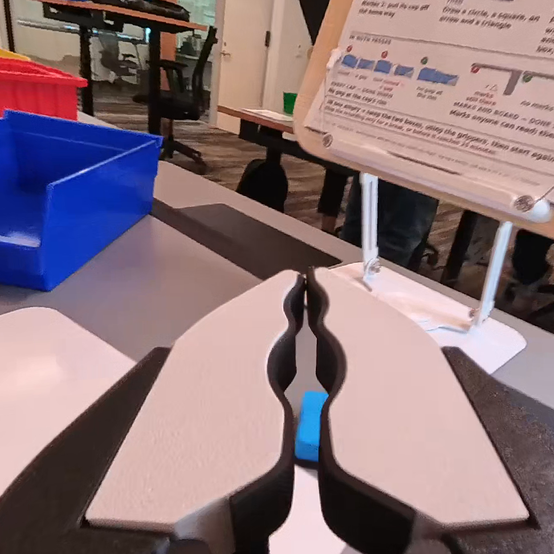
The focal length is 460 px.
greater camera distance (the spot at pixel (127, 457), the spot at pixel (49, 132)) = the spot at pixel (49, 132)
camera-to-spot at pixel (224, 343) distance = 97 millimeters
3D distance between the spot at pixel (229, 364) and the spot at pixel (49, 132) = 666 millimeters
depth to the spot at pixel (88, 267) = 490 millimeters
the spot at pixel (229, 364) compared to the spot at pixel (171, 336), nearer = the spot at pixel (229, 364)
